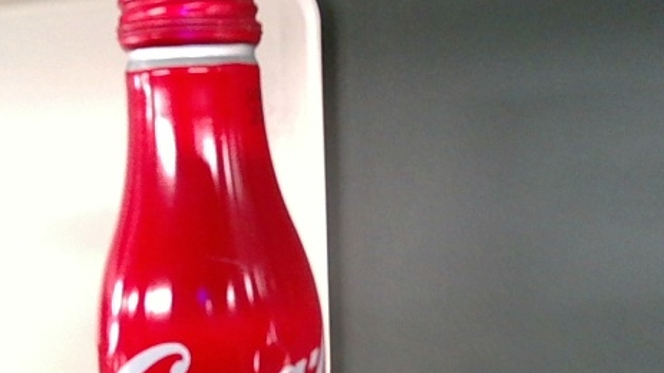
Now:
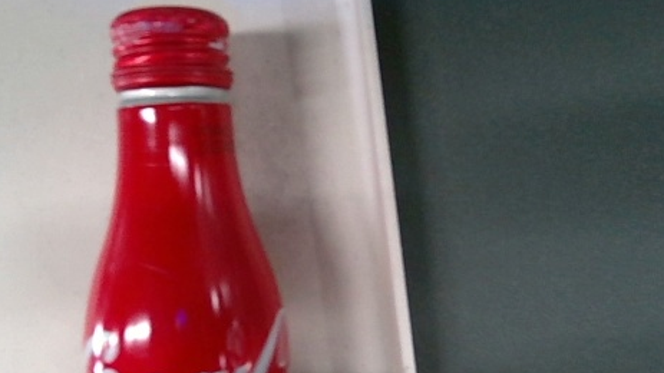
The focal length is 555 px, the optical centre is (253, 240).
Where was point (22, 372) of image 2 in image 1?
[104, 213]
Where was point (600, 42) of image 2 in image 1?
[425, 62]
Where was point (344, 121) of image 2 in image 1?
[299, 87]
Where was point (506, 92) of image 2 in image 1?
[380, 81]
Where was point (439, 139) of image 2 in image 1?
[345, 102]
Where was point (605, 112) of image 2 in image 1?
[425, 97]
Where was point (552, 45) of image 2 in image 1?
[403, 60]
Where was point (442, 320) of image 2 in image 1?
[339, 196]
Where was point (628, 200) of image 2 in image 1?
[432, 141]
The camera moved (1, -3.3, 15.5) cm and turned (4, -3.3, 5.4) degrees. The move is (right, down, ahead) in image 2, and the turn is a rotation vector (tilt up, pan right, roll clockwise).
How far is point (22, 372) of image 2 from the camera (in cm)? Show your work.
In image 1: (104, 213)
Lens distortion: small
With the camera's turn undone = (104, 213) rotated by (-4, 3.3, -5.4) degrees = (138, 264)
Shift in x = 138 - 22 = 116 px
Pixels from centre = 138 - 253 = -115 px
Depth = (focal length * move right - pixels from centre * move ahead) / shift = (555 * 1 - (-115) * 15.5) / 116 = (555 - (-1782.5)) / 116 = 2337.5 / 116 = 20.2 cm
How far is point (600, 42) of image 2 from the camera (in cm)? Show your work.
In image 1: (425, 62)
Lens distortion: small
With the camera's turn undone = (425, 62) rotated by (-4, 3.3, -5.4) degrees = (441, 84)
Shift in x = 441 - 600 = -159 px
Pixels from centre = 441 - 253 = 188 px
Depth = (focal length * move right - pixels from centre * move ahead) / shift = (555 * 1 - 188 * 15.5) / (-159) = (555 - 2914) / (-159) = -2359 / (-159) = 14.8 cm
